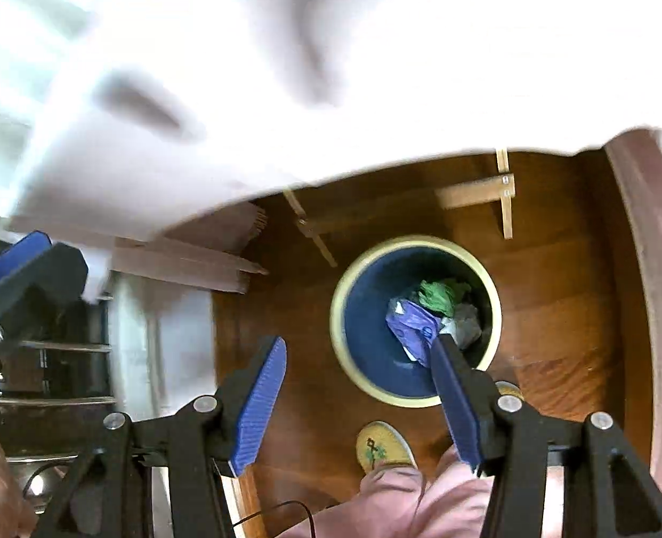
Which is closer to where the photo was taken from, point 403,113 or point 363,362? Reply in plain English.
Point 403,113 is nearer the lens.
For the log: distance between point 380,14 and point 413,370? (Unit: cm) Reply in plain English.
The distance is about 60.1 cm.
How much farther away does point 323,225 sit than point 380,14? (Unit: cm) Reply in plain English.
Close to 56.5 cm.
